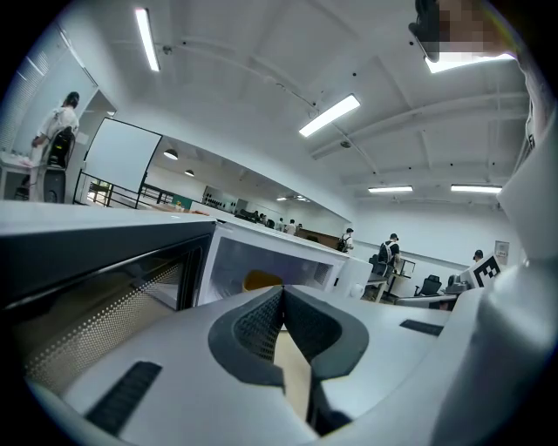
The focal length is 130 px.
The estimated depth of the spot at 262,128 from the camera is 8.8 ft.
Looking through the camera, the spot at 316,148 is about 10.5 ft away.
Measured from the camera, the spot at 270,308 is 0.3 ft away.
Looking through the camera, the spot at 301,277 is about 1.4 ft away.
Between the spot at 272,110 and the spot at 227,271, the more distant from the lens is the spot at 272,110.
